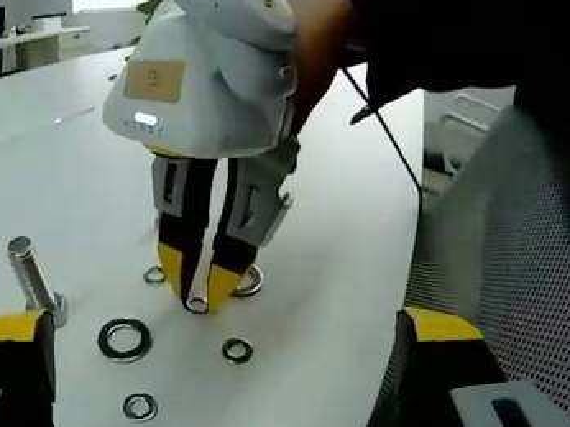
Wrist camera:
Comparing point <68, 209> and point <268, 53>, the smaller distance from the camera belongs to point <268, 53>.
The nearer to the camera, of point <171, 191> and point <9, 337>, is point <9, 337>.
The Euclidean distance from point <171, 191> to point <9, 337> measures 14 centimetres.
Depth-wise, of point <291, 419> and point <255, 340>, the nearer is point <291, 419>.
